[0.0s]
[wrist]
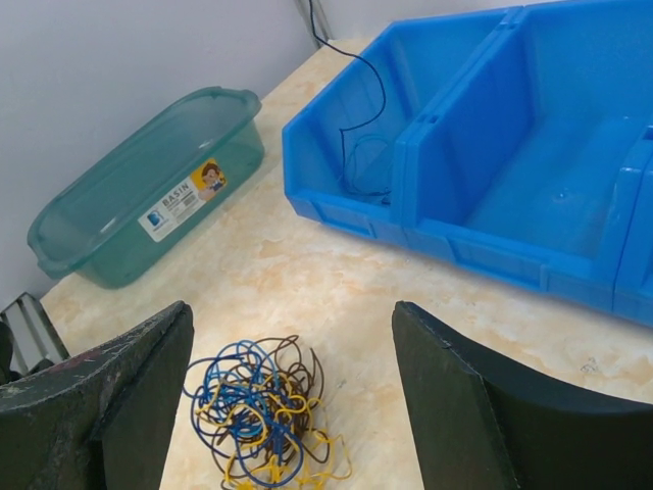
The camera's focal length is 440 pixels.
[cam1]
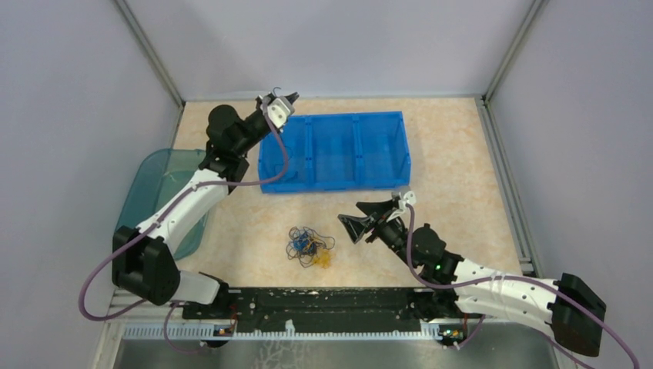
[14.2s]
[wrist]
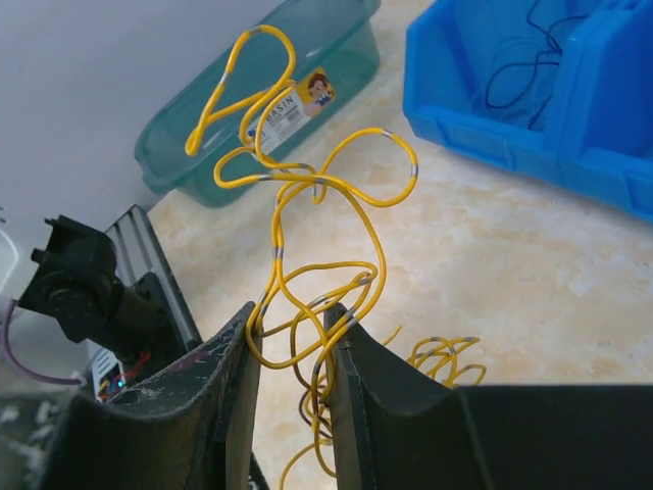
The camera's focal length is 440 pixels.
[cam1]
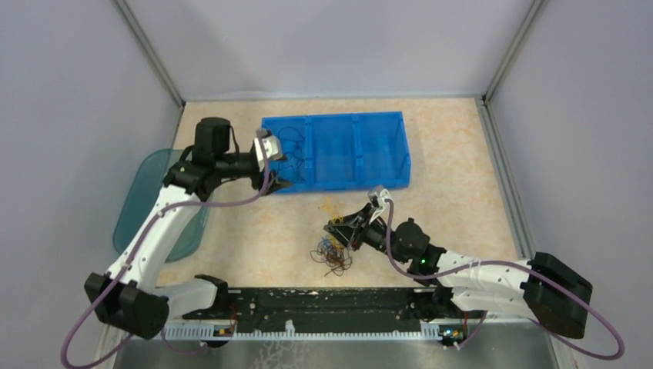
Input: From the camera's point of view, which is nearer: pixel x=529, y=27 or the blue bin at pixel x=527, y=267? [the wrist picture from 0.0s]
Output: the blue bin at pixel x=527, y=267
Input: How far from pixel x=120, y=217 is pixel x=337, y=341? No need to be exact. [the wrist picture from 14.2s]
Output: approx. 694 millimeters
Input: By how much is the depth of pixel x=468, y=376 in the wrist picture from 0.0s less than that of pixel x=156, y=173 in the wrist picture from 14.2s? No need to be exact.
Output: 486 millimeters
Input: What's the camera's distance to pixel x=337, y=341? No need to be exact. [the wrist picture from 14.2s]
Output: approx. 112 millimeters
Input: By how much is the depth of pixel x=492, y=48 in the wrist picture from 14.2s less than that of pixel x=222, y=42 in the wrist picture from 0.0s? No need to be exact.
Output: 384 millimeters
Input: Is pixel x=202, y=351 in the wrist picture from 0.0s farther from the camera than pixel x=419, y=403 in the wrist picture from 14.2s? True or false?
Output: true
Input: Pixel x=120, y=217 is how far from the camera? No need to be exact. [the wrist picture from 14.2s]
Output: approx. 711 millimeters
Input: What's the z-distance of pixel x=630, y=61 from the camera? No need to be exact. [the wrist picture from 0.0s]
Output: approx. 382 millimeters
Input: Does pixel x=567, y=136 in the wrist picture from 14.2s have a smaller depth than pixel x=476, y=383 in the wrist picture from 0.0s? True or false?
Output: false
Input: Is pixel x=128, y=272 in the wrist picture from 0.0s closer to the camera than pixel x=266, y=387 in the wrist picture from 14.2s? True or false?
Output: false
